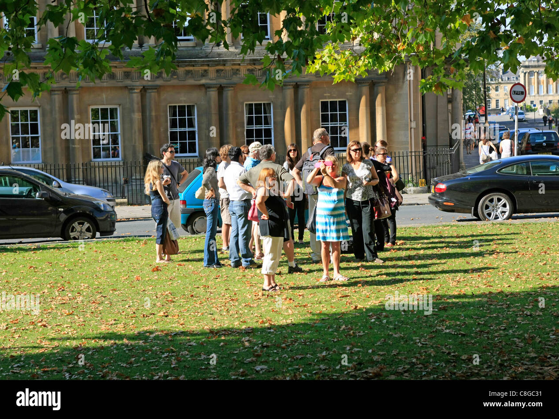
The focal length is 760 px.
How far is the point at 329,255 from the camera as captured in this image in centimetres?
1157

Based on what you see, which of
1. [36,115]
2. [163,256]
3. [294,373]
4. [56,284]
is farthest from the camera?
[36,115]

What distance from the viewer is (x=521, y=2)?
8063mm

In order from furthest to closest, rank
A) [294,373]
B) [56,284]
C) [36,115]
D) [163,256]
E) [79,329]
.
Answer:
[36,115], [163,256], [56,284], [79,329], [294,373]

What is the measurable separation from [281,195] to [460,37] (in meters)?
44.2

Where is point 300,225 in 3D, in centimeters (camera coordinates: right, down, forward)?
(40, 31, 1482)

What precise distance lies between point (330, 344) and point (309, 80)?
24.7 m

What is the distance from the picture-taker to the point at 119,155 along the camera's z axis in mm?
30873

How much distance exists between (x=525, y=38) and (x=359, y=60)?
886 cm

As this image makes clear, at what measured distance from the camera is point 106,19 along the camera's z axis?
7503 millimetres

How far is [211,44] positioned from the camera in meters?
30.5

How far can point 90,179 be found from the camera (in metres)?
30.3

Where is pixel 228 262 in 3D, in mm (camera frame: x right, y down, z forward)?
(-900, 927, 13258)

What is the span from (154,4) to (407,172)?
79.9 feet

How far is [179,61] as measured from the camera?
30155 mm

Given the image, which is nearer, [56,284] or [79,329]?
[79,329]

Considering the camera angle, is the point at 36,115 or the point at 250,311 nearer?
the point at 250,311

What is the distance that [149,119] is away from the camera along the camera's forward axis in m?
30.7

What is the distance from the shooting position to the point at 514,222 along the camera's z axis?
16923 mm

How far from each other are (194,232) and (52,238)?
3.79 meters

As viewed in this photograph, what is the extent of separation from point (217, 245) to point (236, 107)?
54.1 ft

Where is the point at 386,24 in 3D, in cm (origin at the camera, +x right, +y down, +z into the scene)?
(180, -310, 1269)

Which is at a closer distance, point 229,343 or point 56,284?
point 229,343
